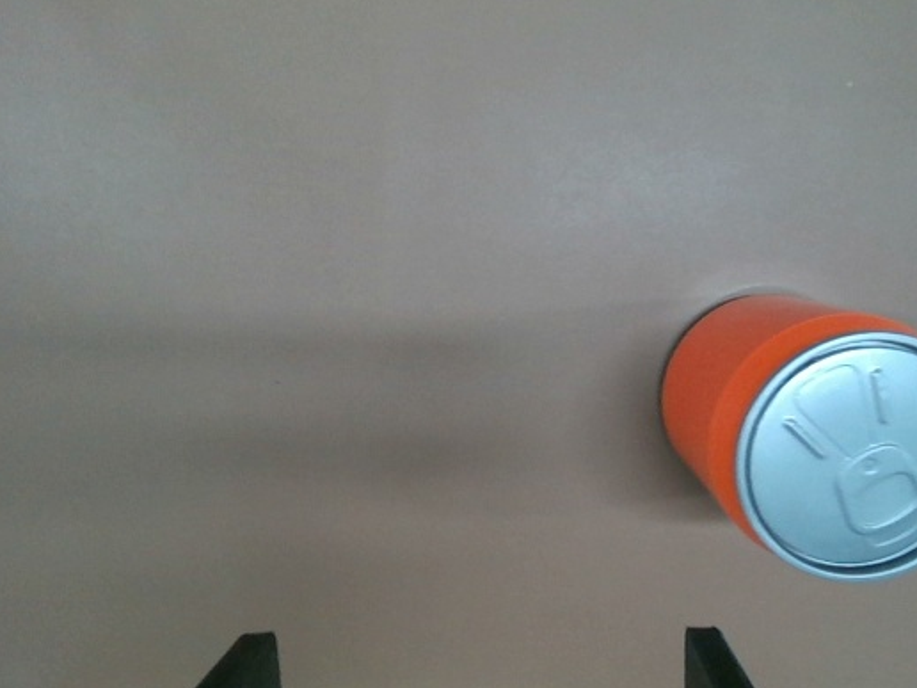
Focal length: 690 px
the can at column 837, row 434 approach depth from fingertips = 26.1 cm
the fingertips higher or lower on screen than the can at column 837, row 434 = lower
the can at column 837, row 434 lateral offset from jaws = 20.5 cm right
